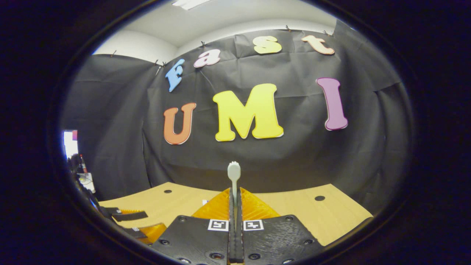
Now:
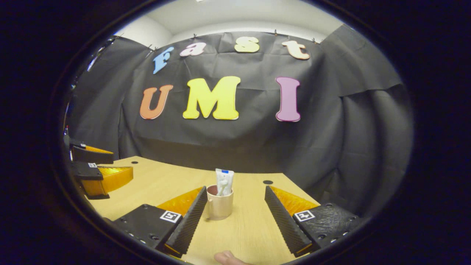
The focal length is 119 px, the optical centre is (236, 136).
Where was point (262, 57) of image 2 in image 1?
[289, 57]
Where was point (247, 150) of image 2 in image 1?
[298, 169]
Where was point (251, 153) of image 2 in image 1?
[303, 172]
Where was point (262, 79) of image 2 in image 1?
[300, 83]
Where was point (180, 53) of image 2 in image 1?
[194, 65]
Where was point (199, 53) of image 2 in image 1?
[215, 61]
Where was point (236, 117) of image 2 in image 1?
[281, 133]
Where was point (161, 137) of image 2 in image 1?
[195, 163]
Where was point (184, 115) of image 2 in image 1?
[218, 138]
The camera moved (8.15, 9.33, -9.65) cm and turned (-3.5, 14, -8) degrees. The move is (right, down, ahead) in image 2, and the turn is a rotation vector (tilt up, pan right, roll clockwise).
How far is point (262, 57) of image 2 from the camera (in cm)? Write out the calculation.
In image 1: (289, 57)
Lens distortion: too large to triangulate
Depth ≈ 67.3 cm
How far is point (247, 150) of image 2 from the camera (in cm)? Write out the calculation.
In image 1: (298, 169)
Lens distortion: too large to triangulate
Depth ≈ 66.7 cm
